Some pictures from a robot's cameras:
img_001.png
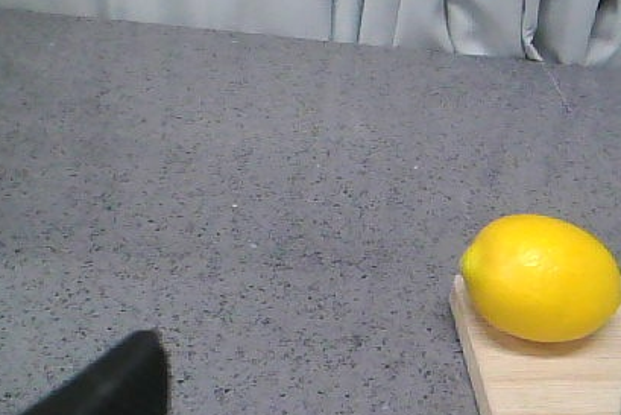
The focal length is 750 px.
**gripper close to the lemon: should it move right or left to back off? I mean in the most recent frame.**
Left

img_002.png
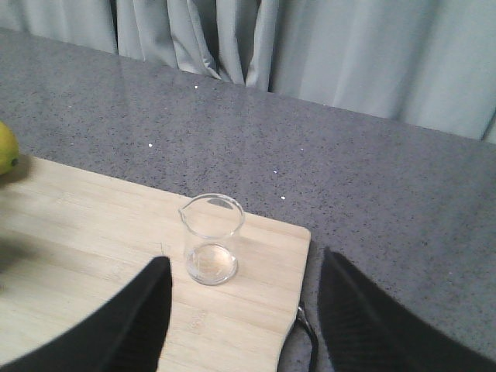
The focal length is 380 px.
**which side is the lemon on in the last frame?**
Left

